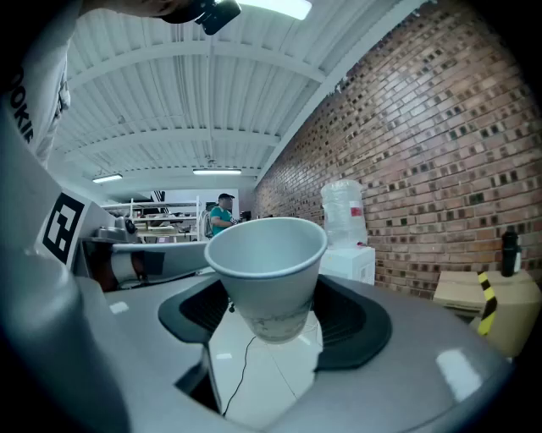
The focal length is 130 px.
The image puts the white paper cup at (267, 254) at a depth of 98 mm.
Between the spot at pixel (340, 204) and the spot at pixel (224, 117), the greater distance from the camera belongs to the spot at pixel (224, 117).
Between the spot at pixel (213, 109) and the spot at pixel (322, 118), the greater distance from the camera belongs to the spot at pixel (213, 109).
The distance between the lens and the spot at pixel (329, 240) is 812 mm.
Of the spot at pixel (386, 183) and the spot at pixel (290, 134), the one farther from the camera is the spot at pixel (290, 134).
